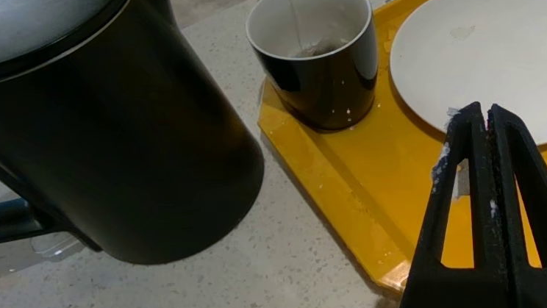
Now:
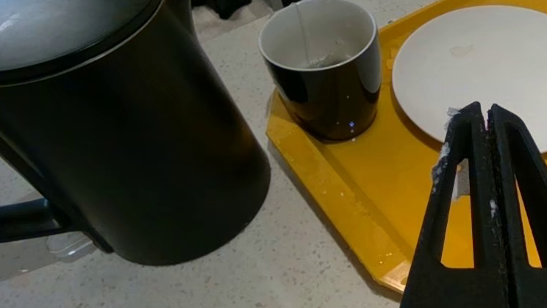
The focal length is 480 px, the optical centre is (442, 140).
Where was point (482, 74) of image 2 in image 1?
[485, 57]
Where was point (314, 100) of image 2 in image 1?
[307, 88]
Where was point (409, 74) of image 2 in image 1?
[408, 58]
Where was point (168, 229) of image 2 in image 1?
[157, 229]
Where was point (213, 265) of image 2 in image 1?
[206, 264]
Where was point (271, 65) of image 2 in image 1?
[260, 54]
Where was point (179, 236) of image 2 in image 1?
[169, 235]
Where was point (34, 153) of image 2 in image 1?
[5, 156]
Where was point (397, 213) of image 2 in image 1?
[396, 207]
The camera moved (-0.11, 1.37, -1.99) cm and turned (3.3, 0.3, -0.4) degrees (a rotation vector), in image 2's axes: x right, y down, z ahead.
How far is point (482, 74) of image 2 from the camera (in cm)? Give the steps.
Same point in image 1: (485, 57)
Lens distortion: small
Corrected for the turn = (485, 57) rotated by (-3.3, -0.3, 0.4) degrees = (483, 86)
Parallax in y = 86 - 74 = 12 px
Pixels from centre = 86 - 140 = -54 px
Depth = (focal length × move down - pixels from centre × move ahead) / parallax = (480 × 1.37 - (-54) × (-1.99)) / 12 = (657.6 - 107.46) / 12 = 550.14 / 12 = 45.8 cm
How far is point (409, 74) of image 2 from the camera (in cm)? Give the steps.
Same point in image 1: (408, 58)
Lens distortion: small
Corrected for the turn = (408, 58) rotated by (-3.3, -0.3, 0.4) degrees = (406, 86)
Parallax in y = 86 - 74 = 12 px
Pixels from centre = 86 - 140 = -54 px
Depth = (focal length × move down - pixels from centre × move ahead) / parallax = (480 × 1.37 - (-54) × (-1.99)) / 12 = (657.6 - 107.46) / 12 = 550.14 / 12 = 45.8 cm
